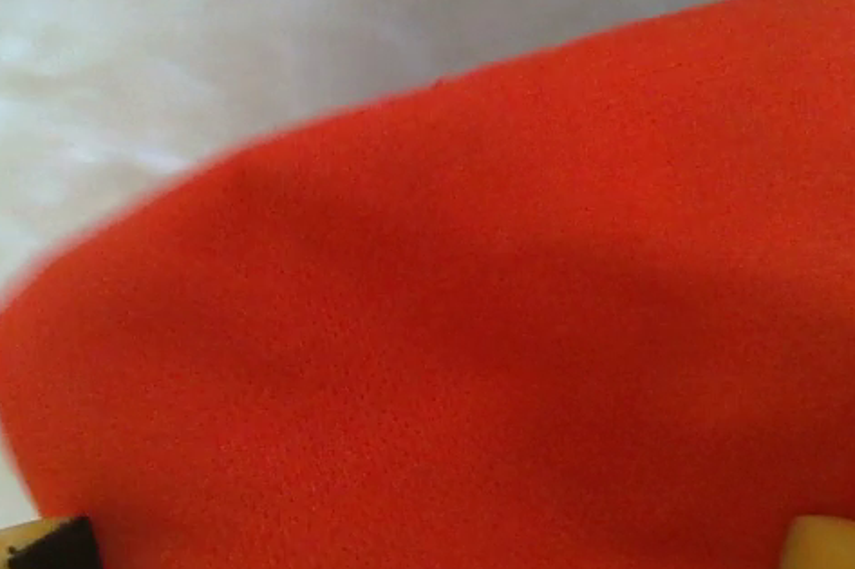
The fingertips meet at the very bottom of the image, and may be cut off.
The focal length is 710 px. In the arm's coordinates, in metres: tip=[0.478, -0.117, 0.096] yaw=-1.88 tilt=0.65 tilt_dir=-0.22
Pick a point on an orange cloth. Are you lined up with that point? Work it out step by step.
Orange cloth: at (445, 405)
Going straight down, the gripper lands at: (462, 494)
Gap right in the picture ≈ 0.000 m
Gap up in the picture ≈ 0.020 m
Picture right, in the arm's axes = (cos(yaw), sin(yaw)) = (cos(-1.88), sin(-1.88)) = (-0.304, -0.953)
Picture up, in the arm's axes = (-sin(yaw), cos(yaw)) = (0.953, -0.304)
Move = gap right × picture right + gap up × picture up = 0.000 × (-0.304, -0.953) + 0.020 × (0.953, -0.304) = (0.019, -0.006) m
Goal = tip + move = (0.478, -0.117) + (0.019, -0.006) = (0.497, -0.123) m
Distance to move = √(0.019² + (-0.006)²) = 0.01992 m
Lined up (within 0.02 m)? 0.01992 < 0.02, so yes
